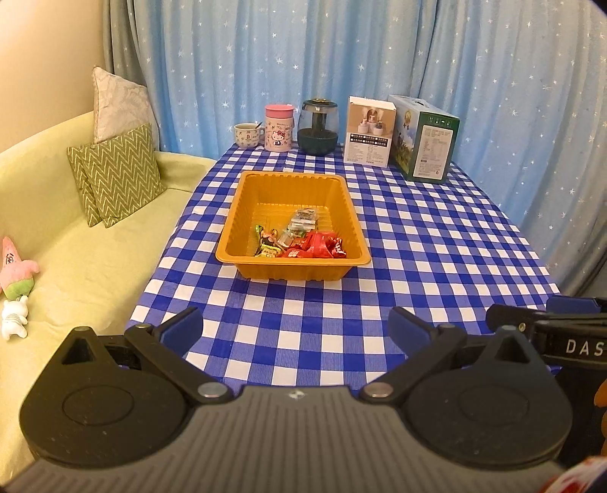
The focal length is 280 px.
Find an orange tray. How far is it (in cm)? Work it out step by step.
Position in the image: (235, 222)
Endpoints: (224, 224), (361, 229)
Size in the image = √((361 - 224)² + (229 - 224)²) = 137 px
Physical size ≈ 21.5 cm
Distance from the camera = focal length · physical size / size in the image = 280 · 21.5 / 137 = 43.9 cm
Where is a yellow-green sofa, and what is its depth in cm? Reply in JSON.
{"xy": [76, 257], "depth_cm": 87.3}
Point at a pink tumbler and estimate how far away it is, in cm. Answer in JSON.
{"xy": [279, 126], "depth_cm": 80.3}
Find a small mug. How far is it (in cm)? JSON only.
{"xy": [246, 134], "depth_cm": 82.6}
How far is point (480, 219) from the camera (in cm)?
60.1
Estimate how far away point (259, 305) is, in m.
0.393
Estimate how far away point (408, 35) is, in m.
0.709
